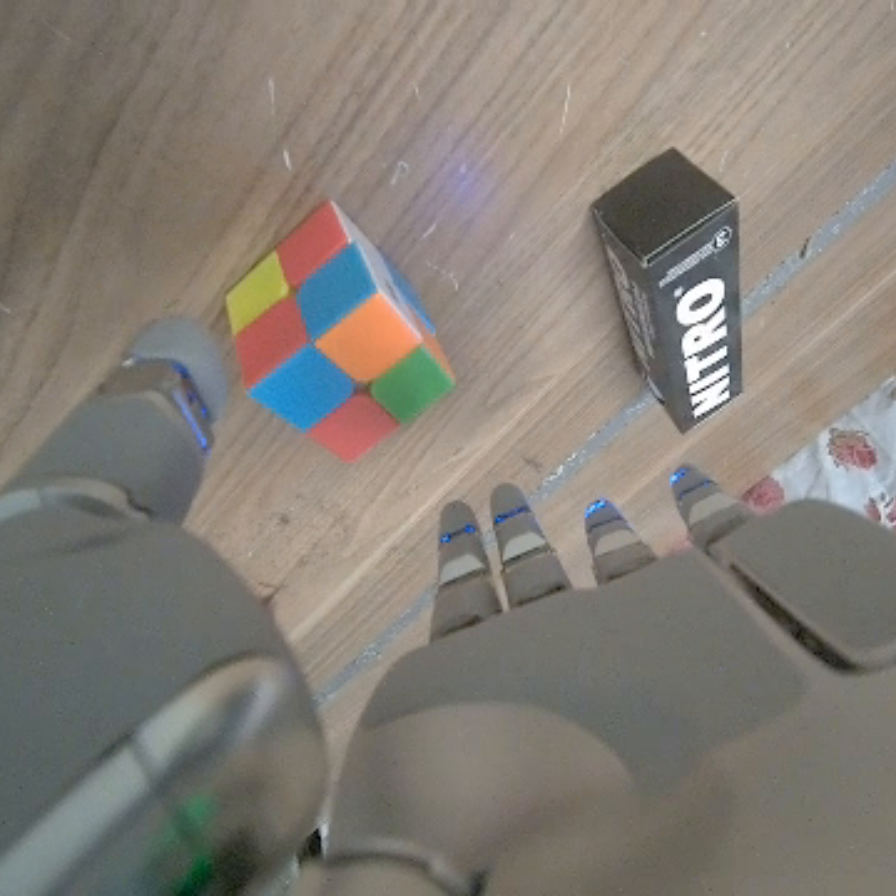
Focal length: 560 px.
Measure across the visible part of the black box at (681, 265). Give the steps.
Actual size: about 12.4 cm
Edge pixels: (650, 161), (722, 404)
Apparent size = sqrt((722 - 650)^2 + (404 - 161)^2) = 253 px
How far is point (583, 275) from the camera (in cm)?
25.9
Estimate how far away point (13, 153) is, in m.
0.143
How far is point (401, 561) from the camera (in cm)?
36.8
